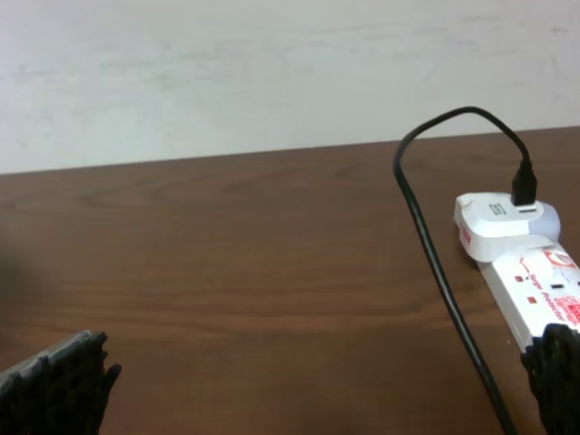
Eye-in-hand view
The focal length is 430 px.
Operator: What's the depth to point <323, 309>? Measure in centimetres. A rough figure will do.
Robot: approx. 34cm
Operator: How far back from the lens is point <563, 155>? Measure in centimetres. A rough figure will do.
Robot: approx. 49cm
Operator: Which has the lower depth value, point <35, 37> or point <77, 414>?
Robot: point <77, 414>
Operator: Estimate the distance from the camera to point <155, 13>. Measure in centimetres. A rough figure will do.
Robot: approx. 53cm
Operator: What's the distance from my viewpoint to point <16, 308>? Measure in centimetres. A rough figure will do.
Robot: approx. 40cm
Operator: What's the distance between point <77, 414> and point <292, 110>? Measure in centimetres. A rough figure will do.
Robot: approx. 54cm
